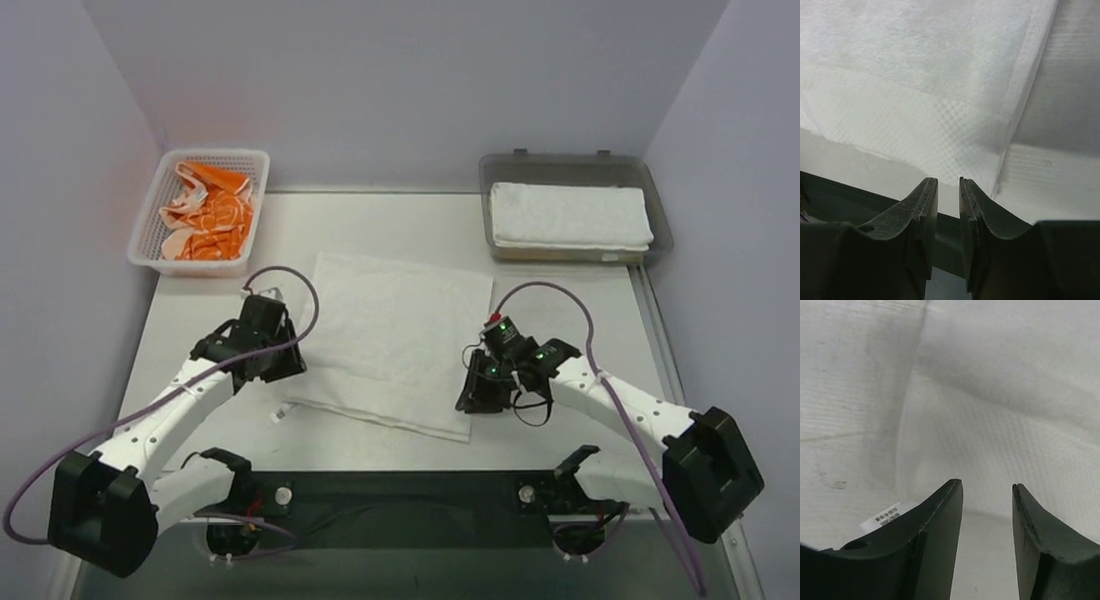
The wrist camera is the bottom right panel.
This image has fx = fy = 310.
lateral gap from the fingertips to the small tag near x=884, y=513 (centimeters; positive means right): -7
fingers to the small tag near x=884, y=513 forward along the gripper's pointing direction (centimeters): 2
